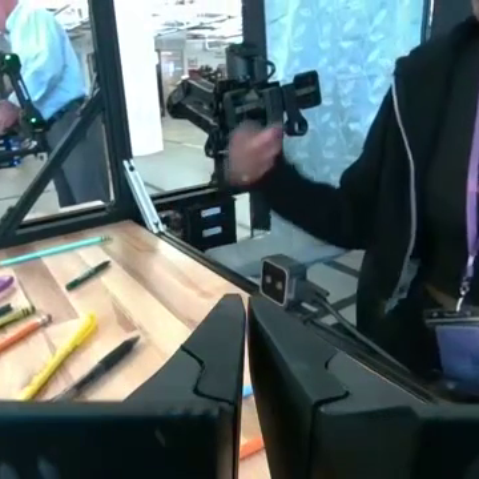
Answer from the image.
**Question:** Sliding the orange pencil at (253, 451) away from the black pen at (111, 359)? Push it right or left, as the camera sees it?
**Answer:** right

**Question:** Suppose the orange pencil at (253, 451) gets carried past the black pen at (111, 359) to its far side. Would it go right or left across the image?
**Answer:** left

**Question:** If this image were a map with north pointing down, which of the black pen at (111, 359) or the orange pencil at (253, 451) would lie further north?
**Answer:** the orange pencil

